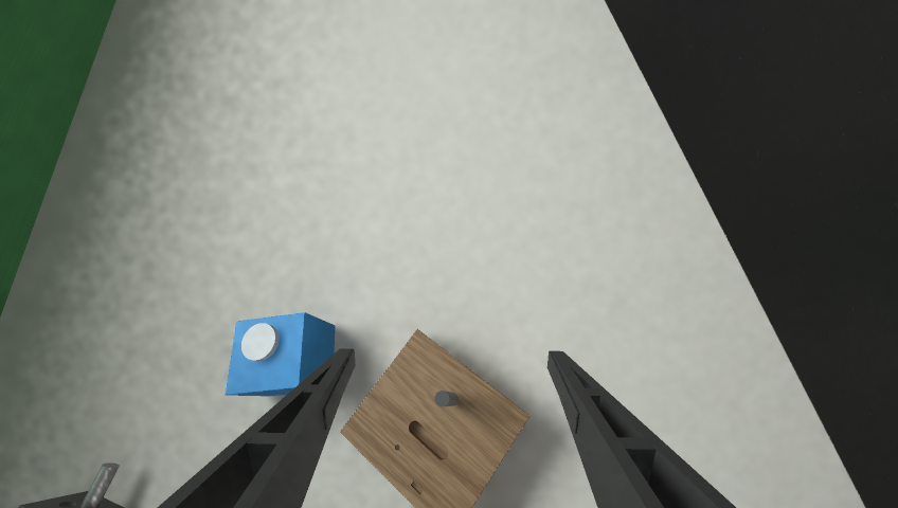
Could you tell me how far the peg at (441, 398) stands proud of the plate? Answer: ~2 inches
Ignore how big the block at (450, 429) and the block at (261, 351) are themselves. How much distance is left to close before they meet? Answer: ~2 inches
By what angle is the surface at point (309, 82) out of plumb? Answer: ~90 deg
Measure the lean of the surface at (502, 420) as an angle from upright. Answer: ~90 deg
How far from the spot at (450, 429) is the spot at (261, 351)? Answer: ~8 inches
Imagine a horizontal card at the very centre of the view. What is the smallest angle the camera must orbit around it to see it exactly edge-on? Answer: ~66 deg
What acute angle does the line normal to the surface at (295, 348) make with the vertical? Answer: ~1 deg
